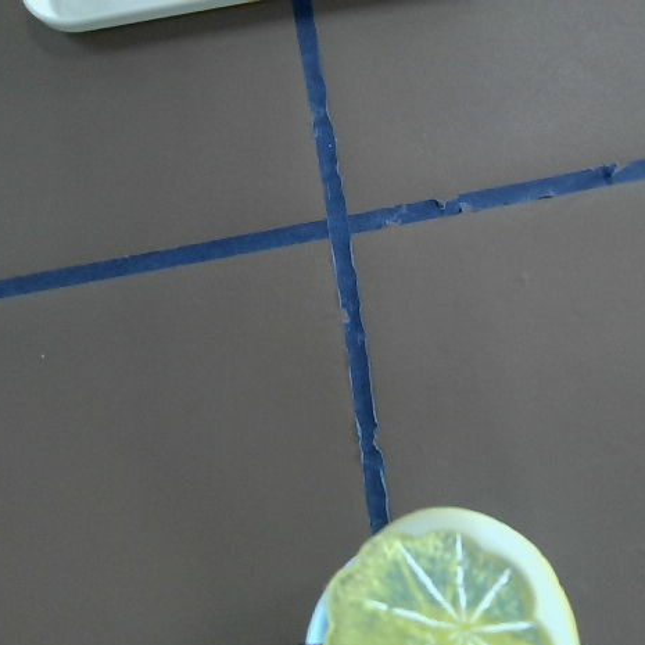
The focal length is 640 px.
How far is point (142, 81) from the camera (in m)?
0.334
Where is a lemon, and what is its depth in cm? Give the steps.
Pixel: (447, 588)
Endpoints: (329, 586), (559, 586)
Apparent size = 559 − 329 = 230 px
Real size ≈ 5.3 cm
Depth = focal length × real size ÷ apparent size = 640 × 5.3 ÷ 230 = 14.7 cm
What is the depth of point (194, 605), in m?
0.279
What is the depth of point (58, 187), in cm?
32.7
